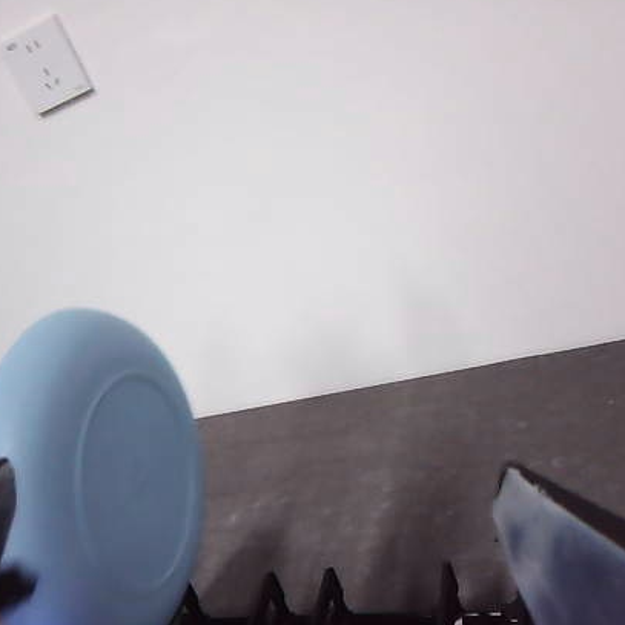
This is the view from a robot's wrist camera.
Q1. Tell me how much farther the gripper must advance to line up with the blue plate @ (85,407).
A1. Something like 19.3 centimeters.

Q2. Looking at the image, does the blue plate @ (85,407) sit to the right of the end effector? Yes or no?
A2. no

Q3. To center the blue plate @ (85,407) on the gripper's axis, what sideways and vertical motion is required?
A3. It's 8.6 centimeters left and 8.1 centimeters down.

